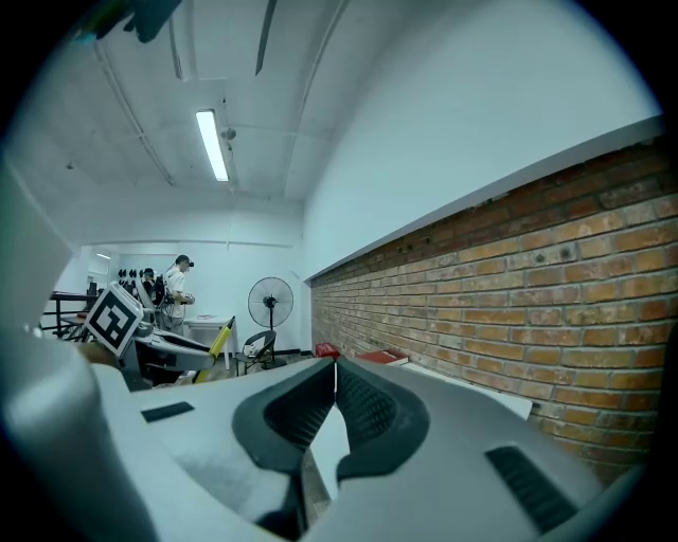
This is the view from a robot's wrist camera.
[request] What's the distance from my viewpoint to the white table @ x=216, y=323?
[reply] 1.941 metres
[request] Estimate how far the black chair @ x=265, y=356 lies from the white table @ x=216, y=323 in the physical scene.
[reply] 0.995 metres
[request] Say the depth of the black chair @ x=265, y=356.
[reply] 1.654 metres
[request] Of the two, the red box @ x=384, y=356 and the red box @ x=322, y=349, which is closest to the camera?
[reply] the red box @ x=384, y=356
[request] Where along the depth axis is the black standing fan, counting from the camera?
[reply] 2.258 metres
